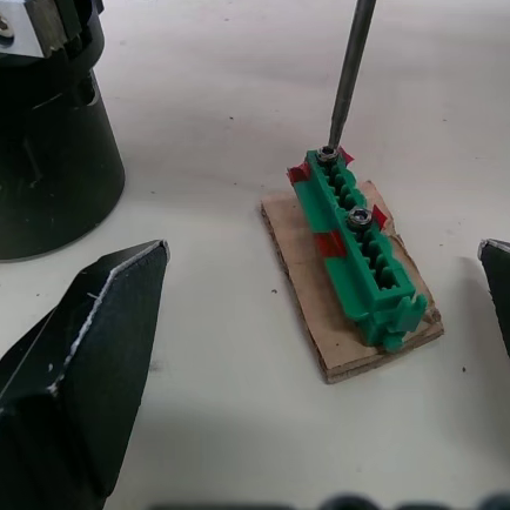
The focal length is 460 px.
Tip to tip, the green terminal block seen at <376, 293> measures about 0.047m.
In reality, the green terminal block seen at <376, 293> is 0.013m wide.
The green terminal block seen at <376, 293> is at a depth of 0.085m.
